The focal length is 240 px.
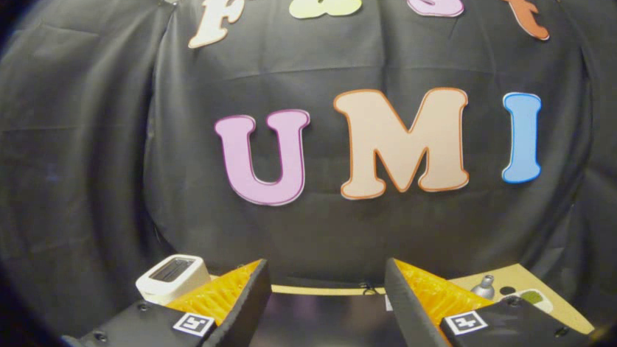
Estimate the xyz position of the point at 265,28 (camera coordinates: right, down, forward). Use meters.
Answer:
(-0.158, -0.542, 0.649)

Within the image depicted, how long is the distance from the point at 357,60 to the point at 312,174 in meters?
0.389

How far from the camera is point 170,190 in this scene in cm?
78.6

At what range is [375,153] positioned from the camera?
1.974 feet

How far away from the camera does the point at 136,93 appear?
732mm

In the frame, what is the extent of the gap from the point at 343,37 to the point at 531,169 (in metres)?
0.735

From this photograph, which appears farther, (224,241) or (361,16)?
(224,241)

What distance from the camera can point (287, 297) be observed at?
0.573m

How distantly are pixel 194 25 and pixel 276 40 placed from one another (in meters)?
0.443

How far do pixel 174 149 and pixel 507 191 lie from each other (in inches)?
43.23

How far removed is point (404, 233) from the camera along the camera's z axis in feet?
2.073

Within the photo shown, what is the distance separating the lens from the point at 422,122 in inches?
21.99

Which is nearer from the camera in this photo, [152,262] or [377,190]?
[377,190]

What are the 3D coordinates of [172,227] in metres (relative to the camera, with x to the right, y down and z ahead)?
(-0.531, 0.238, 0.813)

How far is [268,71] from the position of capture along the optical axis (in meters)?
0.655

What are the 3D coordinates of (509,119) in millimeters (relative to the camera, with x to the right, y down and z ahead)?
(573, -179, 503)

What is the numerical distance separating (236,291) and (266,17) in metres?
0.868

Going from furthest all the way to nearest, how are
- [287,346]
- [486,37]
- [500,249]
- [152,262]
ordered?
[152,262]
[500,249]
[486,37]
[287,346]

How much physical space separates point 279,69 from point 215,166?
0.389m

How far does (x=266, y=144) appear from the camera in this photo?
677mm

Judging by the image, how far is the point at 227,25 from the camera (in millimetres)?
693

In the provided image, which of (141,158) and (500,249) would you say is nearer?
(500,249)

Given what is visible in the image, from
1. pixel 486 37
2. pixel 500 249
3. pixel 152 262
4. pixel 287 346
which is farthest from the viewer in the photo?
pixel 152 262
